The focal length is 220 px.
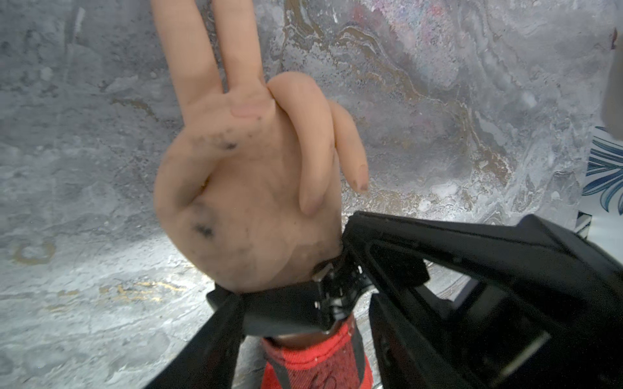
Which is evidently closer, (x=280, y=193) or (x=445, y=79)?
(x=280, y=193)

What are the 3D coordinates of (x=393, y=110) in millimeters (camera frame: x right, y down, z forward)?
(68, -54, 171)

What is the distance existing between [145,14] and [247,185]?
3.61 inches

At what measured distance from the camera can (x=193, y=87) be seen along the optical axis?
0.336 feet

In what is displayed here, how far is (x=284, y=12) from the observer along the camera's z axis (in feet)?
0.411

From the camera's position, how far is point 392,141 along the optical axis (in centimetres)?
17.7

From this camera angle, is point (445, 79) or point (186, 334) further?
point (445, 79)

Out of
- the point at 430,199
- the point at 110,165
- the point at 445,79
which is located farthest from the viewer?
the point at 430,199

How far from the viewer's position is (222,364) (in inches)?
3.11

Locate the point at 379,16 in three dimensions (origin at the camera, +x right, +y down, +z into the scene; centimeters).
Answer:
(5.0, -10.9, 15.0)

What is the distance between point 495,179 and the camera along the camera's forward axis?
0.251 m

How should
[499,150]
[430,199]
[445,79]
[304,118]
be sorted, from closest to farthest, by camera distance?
[304,118] < [445,79] < [430,199] < [499,150]

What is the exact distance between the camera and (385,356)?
0.082 metres

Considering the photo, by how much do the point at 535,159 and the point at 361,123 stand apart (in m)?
0.280

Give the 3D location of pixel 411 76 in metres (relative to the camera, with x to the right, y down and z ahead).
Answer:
(0.083, -0.080, 0.172)

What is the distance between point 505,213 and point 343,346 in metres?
0.289

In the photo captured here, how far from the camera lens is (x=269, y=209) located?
93 mm

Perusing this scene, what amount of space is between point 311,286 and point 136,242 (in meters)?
0.099

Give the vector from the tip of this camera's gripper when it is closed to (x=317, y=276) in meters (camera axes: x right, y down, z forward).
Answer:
(0.005, -0.012, 0.003)

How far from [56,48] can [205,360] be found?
5.19 inches

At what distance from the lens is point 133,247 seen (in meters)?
0.119

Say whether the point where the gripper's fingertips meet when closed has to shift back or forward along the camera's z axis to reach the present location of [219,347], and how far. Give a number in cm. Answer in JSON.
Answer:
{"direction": "back", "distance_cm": 2.1}

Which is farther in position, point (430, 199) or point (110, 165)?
point (430, 199)

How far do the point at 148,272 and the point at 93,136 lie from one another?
0.238 feet

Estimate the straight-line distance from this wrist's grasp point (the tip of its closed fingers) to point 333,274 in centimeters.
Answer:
1.8

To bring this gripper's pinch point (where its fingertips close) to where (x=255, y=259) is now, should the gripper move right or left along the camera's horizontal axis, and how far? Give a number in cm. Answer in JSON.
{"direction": "left", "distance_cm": 2.1}

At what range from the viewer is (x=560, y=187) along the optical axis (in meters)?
0.327
